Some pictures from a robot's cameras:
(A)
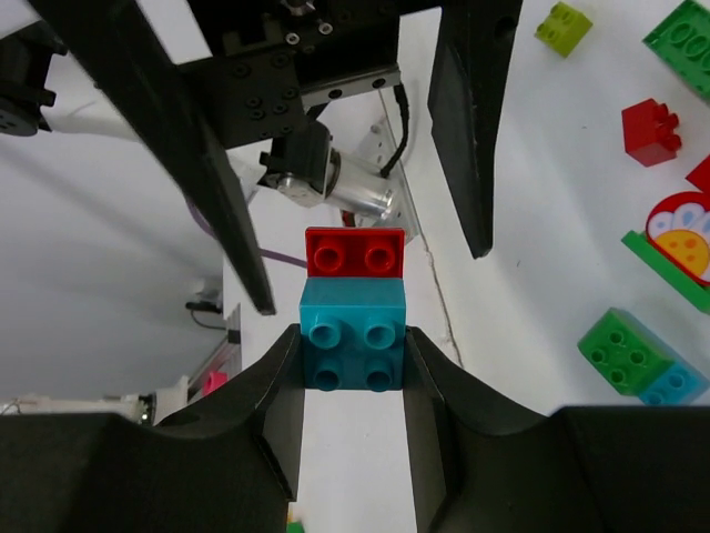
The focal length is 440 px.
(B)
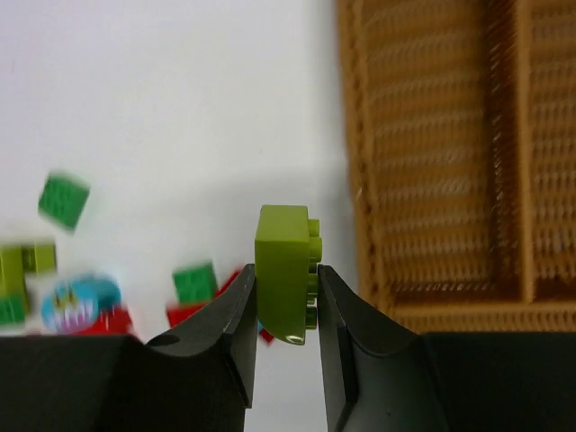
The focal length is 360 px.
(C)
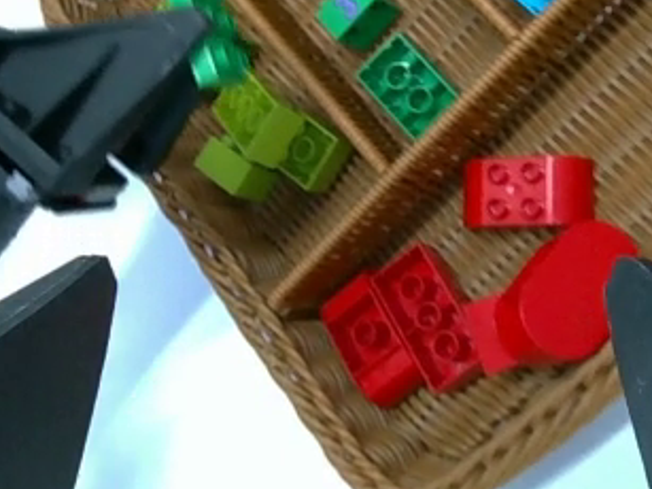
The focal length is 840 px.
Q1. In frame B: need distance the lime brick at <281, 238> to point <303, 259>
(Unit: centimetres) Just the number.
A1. 1.1

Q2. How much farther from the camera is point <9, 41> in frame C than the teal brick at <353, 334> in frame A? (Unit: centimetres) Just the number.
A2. 19.1

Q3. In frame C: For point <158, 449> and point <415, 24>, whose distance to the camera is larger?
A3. point <158, 449>

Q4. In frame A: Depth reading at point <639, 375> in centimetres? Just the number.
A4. 24.5

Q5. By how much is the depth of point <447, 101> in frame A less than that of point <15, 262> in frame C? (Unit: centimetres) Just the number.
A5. 42.3

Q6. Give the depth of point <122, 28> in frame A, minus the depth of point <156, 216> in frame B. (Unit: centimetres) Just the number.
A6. -21.1

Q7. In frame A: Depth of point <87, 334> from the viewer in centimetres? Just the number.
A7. 138.9

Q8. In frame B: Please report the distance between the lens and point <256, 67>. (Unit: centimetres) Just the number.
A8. 29.4

